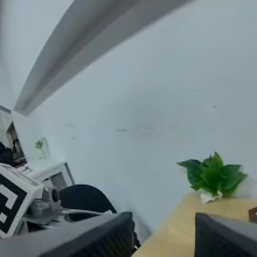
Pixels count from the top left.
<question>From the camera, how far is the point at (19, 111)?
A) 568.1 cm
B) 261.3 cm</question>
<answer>B</answer>
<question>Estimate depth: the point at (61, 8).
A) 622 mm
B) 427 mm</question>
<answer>A</answer>
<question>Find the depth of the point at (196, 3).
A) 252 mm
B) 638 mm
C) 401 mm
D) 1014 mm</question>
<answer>C</answer>
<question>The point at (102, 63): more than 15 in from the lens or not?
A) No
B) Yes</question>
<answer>B</answer>
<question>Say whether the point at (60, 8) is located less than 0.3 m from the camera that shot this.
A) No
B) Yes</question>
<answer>A</answer>
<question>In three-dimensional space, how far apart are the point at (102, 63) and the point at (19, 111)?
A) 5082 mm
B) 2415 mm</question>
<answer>B</answer>
